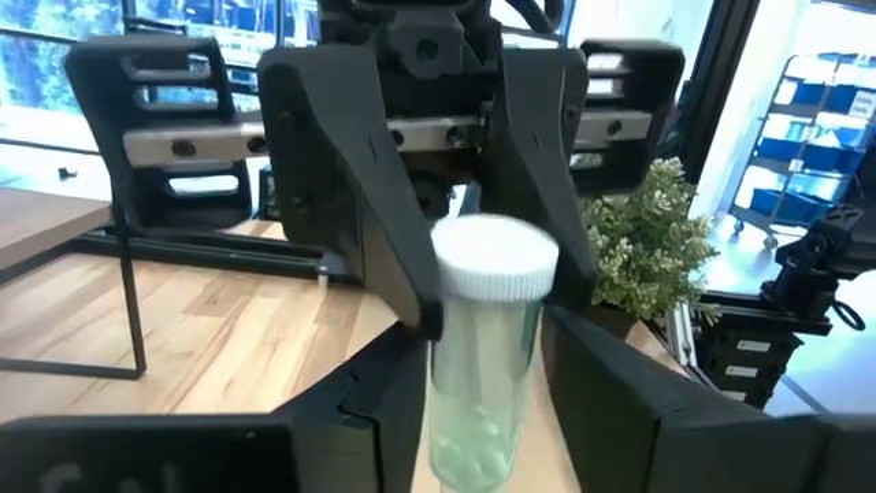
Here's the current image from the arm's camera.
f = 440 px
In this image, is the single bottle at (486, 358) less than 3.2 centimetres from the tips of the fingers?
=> Yep.
